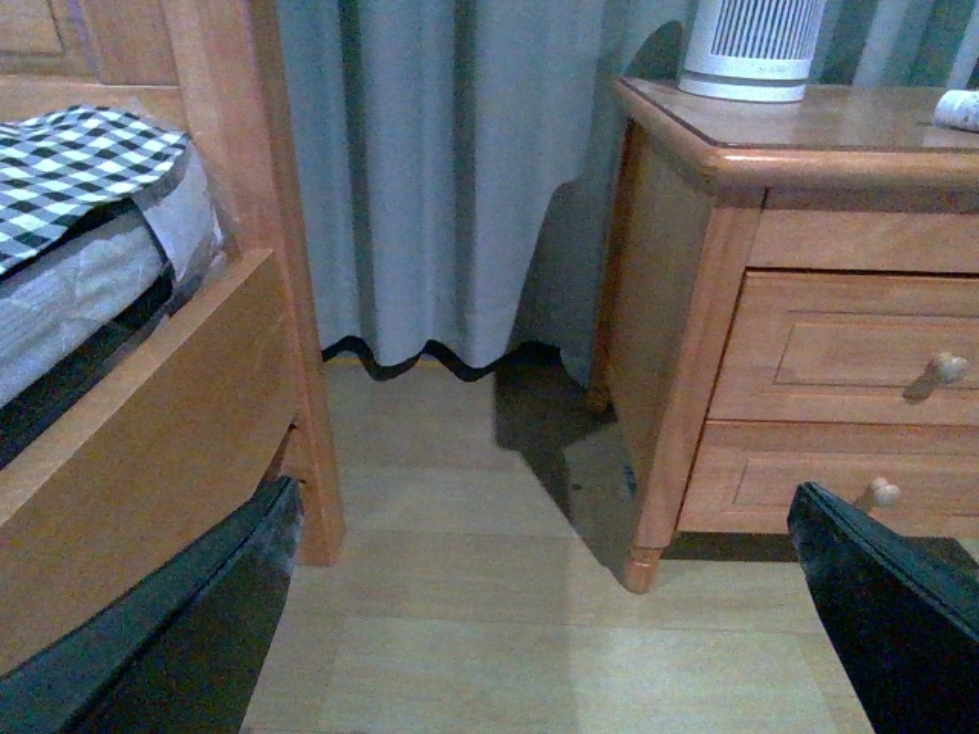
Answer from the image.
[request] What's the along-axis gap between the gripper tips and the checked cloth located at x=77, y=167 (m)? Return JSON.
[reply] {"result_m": 0.300}
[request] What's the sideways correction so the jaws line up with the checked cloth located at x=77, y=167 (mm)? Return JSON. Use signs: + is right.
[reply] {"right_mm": -256}
